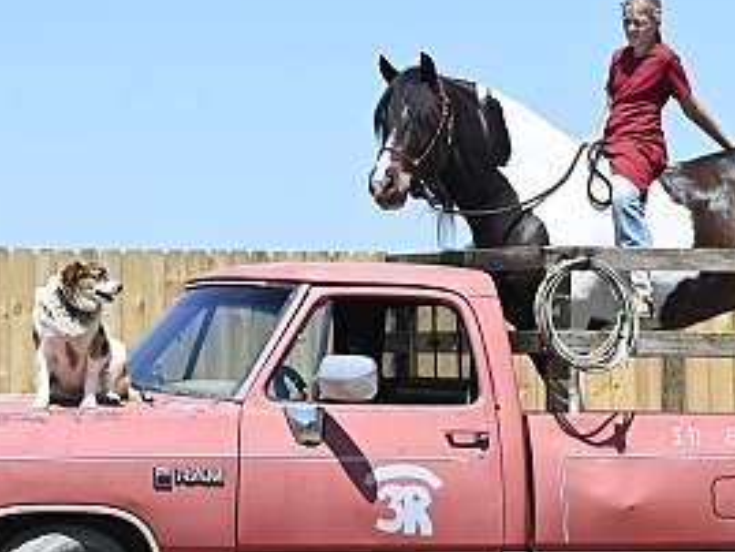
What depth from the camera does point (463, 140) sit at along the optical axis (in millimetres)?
13480

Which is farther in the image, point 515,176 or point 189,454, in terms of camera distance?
point 515,176

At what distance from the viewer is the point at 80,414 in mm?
11283

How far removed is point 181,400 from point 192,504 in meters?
0.57

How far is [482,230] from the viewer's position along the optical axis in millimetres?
13664

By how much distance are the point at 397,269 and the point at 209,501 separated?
4.77 ft

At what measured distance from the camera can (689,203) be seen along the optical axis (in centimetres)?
1398

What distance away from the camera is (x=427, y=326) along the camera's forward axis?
12127mm

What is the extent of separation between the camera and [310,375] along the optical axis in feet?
38.5

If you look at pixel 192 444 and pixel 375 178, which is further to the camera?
pixel 375 178

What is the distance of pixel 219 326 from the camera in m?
12.0

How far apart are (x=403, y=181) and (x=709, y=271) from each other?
1516 millimetres

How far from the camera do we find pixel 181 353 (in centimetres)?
1205

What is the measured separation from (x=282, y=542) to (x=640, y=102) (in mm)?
3382

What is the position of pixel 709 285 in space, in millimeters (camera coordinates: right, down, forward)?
(1697, 48, 13817)

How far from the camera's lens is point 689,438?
39.7 ft

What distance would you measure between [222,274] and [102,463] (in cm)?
156

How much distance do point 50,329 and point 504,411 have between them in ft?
6.39

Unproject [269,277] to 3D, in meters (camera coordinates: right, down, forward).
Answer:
(-0.42, 0.01, 12.03)

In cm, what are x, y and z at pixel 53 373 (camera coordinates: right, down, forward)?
(-131, 40, 1161)
